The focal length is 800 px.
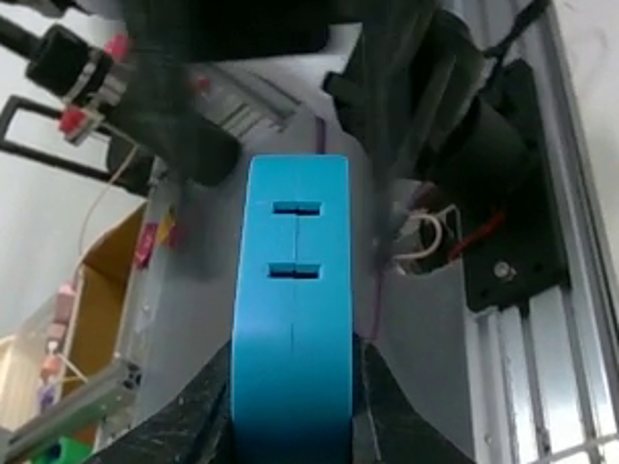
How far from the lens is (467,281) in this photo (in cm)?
52.2

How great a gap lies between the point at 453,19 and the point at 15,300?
206.6 cm

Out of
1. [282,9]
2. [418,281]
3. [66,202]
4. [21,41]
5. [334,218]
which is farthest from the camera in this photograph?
[66,202]

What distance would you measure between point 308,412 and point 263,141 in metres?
0.79

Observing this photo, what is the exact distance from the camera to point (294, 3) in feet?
0.67

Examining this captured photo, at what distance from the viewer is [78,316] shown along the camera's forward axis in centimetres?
122.4

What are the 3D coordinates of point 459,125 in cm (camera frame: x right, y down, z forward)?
(9.4, -6.7, 50.3)

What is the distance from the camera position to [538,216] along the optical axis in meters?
0.50

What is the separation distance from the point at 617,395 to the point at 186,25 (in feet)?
1.08

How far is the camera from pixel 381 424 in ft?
0.33

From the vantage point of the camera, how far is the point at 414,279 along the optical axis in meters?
0.57

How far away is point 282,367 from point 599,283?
0.38m

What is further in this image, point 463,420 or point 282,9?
point 463,420

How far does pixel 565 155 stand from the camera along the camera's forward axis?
52.0 cm

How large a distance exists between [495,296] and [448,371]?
0.186 ft

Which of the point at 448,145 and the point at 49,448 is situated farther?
the point at 49,448

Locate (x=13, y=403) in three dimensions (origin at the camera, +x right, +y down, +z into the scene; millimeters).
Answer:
(-462, 269, 1252)

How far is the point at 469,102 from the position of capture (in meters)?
0.47

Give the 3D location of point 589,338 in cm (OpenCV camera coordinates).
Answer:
(15.5, 5.9, 43.6)

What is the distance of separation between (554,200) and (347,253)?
413 millimetres

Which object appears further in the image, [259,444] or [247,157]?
[247,157]

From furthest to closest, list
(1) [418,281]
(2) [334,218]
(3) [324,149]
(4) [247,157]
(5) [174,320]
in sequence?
(4) [247,157], (5) [174,320], (3) [324,149], (1) [418,281], (2) [334,218]

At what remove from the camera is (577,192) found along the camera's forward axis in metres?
0.50
